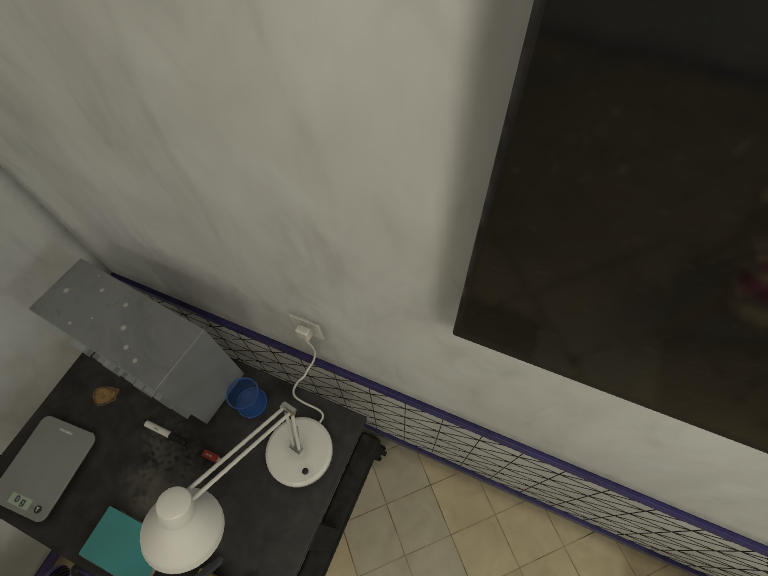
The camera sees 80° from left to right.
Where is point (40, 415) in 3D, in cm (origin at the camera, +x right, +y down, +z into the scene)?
(-93.1, 34.6, 124.9)

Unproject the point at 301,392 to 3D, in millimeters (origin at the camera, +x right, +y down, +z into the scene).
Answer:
(-225, 285, 1258)

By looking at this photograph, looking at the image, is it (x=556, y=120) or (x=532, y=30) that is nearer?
(x=532, y=30)

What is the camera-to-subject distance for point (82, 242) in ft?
4.536

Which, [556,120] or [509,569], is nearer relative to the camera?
[556,120]

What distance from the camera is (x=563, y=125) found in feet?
1.047

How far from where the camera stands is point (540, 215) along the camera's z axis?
0.400 metres

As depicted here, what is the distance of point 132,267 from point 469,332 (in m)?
1.151

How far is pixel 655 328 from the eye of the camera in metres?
0.465

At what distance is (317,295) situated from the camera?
3.150 ft

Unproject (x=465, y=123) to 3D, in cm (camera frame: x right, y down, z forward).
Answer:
(7.8, -15.8, 44.2)

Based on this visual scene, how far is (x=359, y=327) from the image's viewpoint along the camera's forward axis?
1.014 metres

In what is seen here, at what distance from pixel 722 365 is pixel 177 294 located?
1.376 metres

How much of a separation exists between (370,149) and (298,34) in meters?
0.138

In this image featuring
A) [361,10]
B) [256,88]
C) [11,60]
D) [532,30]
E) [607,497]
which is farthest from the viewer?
[607,497]

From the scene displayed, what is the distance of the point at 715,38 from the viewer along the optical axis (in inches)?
9.49

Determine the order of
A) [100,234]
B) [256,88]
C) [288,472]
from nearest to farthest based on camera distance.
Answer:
1. [256,88]
2. [288,472]
3. [100,234]

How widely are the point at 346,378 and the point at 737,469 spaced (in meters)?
0.916

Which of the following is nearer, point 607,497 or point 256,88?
point 256,88

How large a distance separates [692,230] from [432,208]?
286 millimetres

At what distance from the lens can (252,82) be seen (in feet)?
1.692

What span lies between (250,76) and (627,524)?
1.684 m

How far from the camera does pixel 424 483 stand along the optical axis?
1.839 meters
